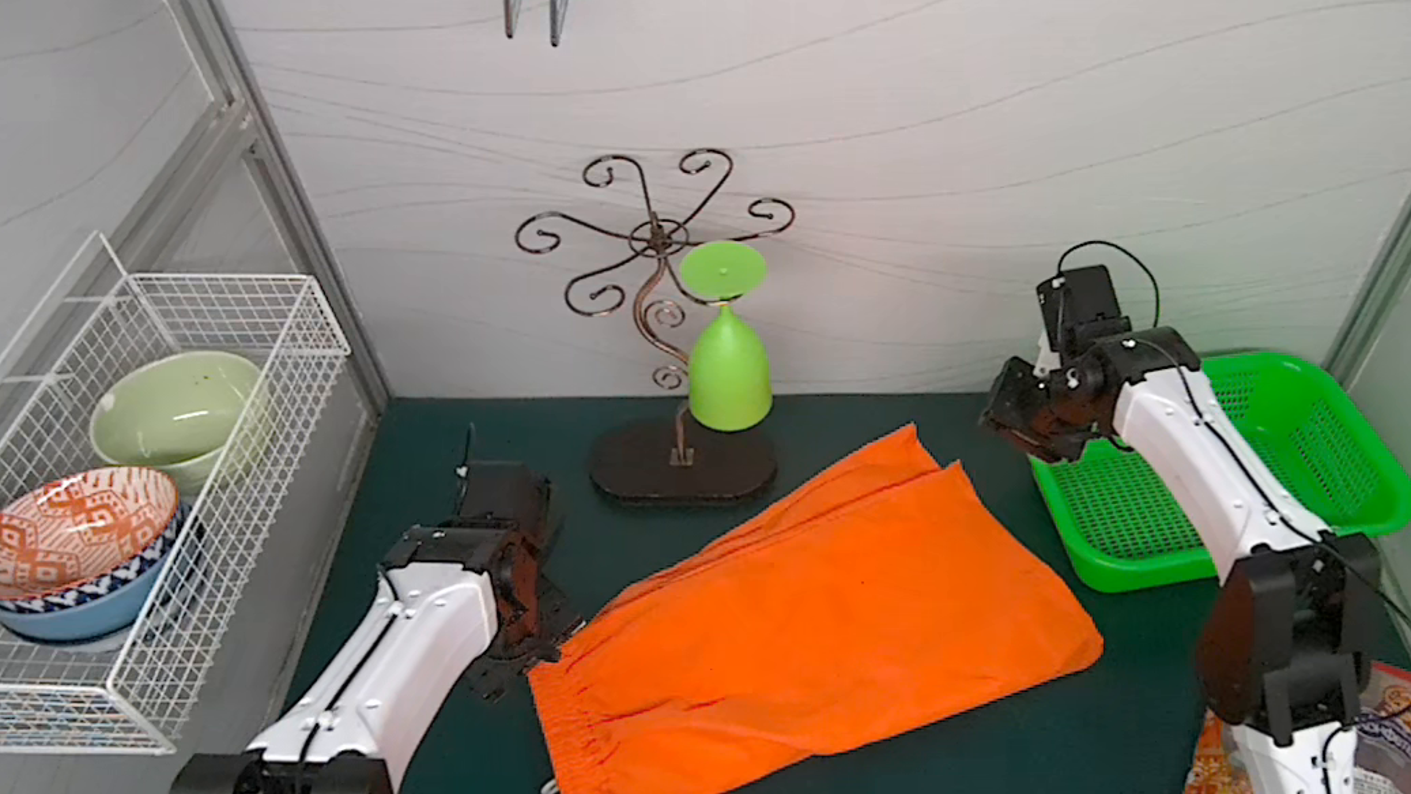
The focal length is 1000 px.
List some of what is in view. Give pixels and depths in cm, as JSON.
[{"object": "green plastic goblet", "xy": [731, 387], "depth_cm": 94.0}, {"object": "dark metal scroll cup stand", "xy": [683, 461], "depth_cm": 115.0}]
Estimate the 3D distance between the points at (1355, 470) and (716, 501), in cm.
69.9
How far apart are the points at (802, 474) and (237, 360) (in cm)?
58.9
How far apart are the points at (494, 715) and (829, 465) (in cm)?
48.5
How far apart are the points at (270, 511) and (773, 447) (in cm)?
57.1
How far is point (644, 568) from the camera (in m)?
1.07
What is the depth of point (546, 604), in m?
0.82
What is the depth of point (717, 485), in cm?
112.4
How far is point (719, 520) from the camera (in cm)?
110.9
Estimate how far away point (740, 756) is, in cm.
90.4
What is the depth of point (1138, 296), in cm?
83.5
